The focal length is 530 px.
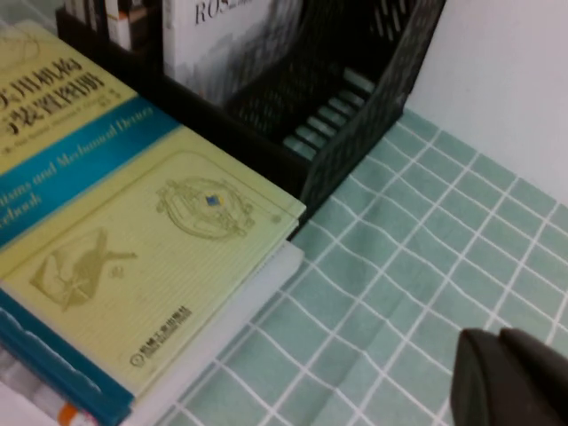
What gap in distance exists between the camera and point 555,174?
21.94 inches

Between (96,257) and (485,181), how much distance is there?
0.416 meters

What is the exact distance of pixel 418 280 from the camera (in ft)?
1.525

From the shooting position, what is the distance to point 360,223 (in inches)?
19.34

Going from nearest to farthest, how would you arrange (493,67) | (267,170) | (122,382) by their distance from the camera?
(122,382), (267,170), (493,67)

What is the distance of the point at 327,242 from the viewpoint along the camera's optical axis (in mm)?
467

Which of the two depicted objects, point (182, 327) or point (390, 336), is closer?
point (182, 327)

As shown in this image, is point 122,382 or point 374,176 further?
point 374,176

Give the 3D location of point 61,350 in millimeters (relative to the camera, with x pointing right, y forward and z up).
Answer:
(-113, 284, -69)

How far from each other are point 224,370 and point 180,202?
12.0 centimetres

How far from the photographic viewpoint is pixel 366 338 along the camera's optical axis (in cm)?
41.4

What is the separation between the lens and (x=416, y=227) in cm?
50.4

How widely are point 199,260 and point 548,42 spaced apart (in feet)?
1.242

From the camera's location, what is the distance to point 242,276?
0.328 m

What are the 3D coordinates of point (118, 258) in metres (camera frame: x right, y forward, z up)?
(-0.094, 0.319, -0.023)

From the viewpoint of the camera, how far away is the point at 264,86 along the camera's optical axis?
0.480 meters

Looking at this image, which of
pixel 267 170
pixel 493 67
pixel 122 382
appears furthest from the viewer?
pixel 493 67

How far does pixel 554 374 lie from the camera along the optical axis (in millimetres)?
91

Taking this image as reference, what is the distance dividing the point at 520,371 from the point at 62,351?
249mm

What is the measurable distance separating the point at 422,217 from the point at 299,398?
0.229 meters

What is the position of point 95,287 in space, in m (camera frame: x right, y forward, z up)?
(-0.103, 0.305, -0.039)

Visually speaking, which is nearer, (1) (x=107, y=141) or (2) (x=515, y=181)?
(1) (x=107, y=141)

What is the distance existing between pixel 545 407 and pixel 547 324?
1.430 ft
